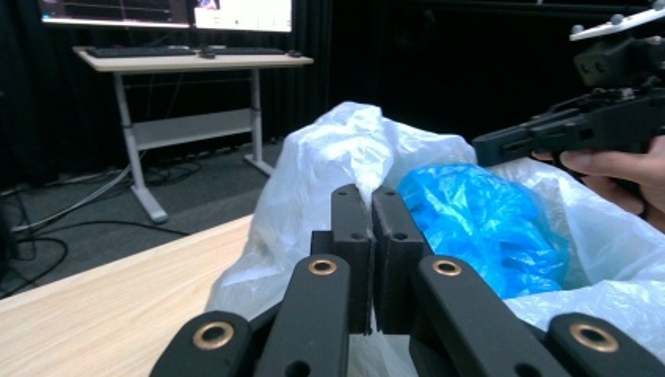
Query: Camera-to-pixel <112, 145> range? Round it.
Result: 7 ft
Query: i need the depth for pixel <141, 65>
Round it.
Result: 5 ft
Query: distance pixel <631, 109> and pixel <201, 126>
Round it.
Result: 7 ft
Query: Tell me how far into the scene pixel <174, 204> sits, measured from the camera. Round it.
Result: 6 ft
Query: does pixel <243, 77> sit further than 3 ft away from the lens
(yes/no)
Result: yes
